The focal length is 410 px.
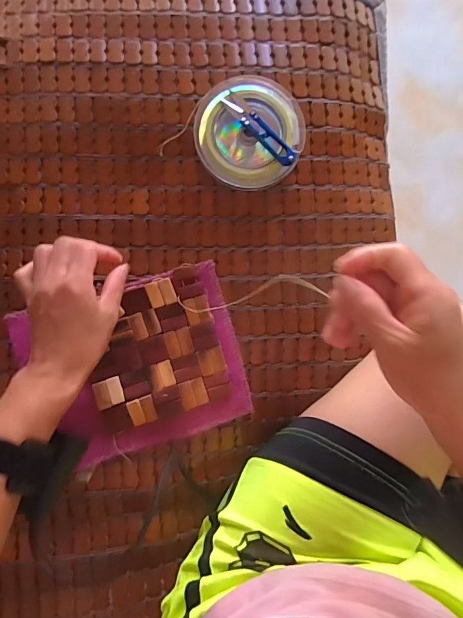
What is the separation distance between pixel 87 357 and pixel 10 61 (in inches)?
13.42

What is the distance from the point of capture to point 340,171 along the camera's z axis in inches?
17.79

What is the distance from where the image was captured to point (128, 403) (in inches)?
17.04

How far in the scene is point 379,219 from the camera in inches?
18.22

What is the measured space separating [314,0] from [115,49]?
0.23 m

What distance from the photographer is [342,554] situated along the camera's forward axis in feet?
1.19

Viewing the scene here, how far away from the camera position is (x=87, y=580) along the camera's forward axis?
0.45m

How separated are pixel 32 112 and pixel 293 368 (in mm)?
397

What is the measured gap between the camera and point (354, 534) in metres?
0.37

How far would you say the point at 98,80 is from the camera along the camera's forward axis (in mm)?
436

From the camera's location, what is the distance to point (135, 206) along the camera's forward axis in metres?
0.44

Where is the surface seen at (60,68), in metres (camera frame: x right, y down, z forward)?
(-0.183, -0.258, 0.436)

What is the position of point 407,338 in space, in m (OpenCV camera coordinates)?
(0.105, 0.017, 0.241)

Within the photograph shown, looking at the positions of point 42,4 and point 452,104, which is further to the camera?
point 452,104

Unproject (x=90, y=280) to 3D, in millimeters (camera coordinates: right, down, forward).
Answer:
(-119, -24, 346)

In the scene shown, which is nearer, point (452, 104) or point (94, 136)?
point (94, 136)

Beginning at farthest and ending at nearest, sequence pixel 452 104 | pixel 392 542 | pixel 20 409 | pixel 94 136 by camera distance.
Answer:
pixel 452 104
pixel 94 136
pixel 392 542
pixel 20 409

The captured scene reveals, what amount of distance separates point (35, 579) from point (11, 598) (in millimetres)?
30

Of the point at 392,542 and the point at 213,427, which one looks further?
the point at 213,427

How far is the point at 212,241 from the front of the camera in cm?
44.5

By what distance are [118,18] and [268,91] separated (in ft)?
0.62

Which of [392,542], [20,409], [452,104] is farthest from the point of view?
[452,104]

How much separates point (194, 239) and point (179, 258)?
0.089 ft
